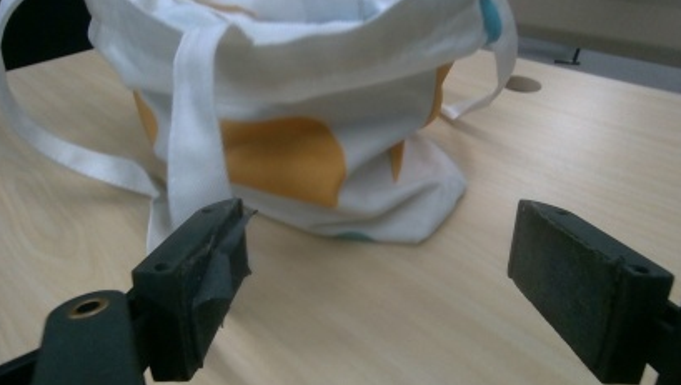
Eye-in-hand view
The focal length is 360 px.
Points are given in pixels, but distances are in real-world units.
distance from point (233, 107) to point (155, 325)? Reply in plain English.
As the crow flies, point (233, 107) to point (155, 325) is 14.3 cm.
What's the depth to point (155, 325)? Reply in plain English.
Point (155, 325) sits 6.4 cm from the camera.
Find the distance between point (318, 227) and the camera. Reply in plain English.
The distance between the lens and point (318, 227) is 24.4 cm.
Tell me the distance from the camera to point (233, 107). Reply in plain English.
The picture puts point (233, 107) at a depth of 18.8 cm.
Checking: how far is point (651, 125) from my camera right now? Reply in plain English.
The camera's distance to point (651, 125) comes out to 34.7 cm.
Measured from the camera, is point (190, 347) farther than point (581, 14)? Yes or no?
no
